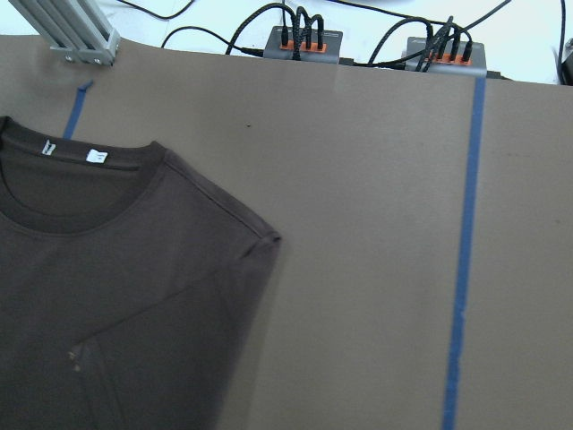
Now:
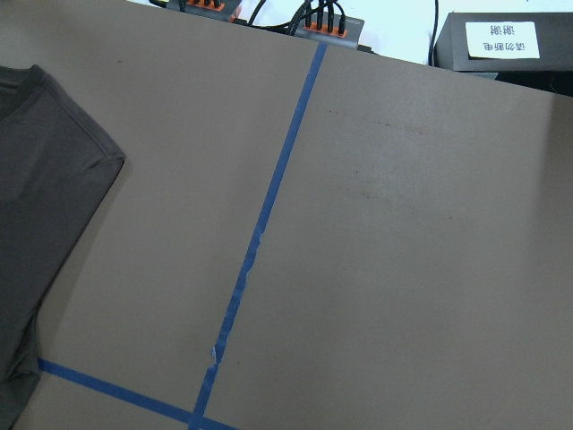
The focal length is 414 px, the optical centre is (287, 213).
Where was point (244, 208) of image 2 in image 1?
[437, 281]
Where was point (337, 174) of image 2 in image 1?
[536, 227]
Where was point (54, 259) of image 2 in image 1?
[224, 369]
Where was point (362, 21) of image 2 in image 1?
[481, 45]
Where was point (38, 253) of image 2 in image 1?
[203, 364]
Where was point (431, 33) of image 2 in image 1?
[556, 49]
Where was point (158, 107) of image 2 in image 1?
[305, 173]
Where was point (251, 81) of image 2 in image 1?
[407, 131]
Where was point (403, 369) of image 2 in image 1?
out of view
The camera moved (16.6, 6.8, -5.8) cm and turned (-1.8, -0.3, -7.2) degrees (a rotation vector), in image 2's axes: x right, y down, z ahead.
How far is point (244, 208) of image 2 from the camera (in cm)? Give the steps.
In image 1: (437, 281)
Lens distortion: small
Without the rotation = (437, 281) rotated by (1.8, 0.3, 7.2) degrees = (430, 286)
Shift in x = 430 - 244 = 186 px
Pixels from centre = 430 - 287 = 143 px
Depth = (focal length · move right - pixels from centre · move ahead) / shift = (414 · 16.6 - 143 · (-5.8)) / 186 = (6872.4 - (-829.4)) / 186 = 7701.8 / 186 = 41.4 cm
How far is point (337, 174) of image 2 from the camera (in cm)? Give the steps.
In image 1: (536, 227)
Lens distortion: small
Without the rotation = (536, 227) rotated by (1.8, 0.3, 7.2) degrees = (536, 245)
Shift in x = 536 - 337 = 199 px
Pixels from centre = 536 - 287 = 249 px
Depth = (focal length · move right - pixels from centre · move ahead) / shift = (414 · 16.6 - 249 · (-5.8)) / 199 = (6872.4 - (-1444.2)) / 199 = 8316.6 / 199 = 41.8 cm
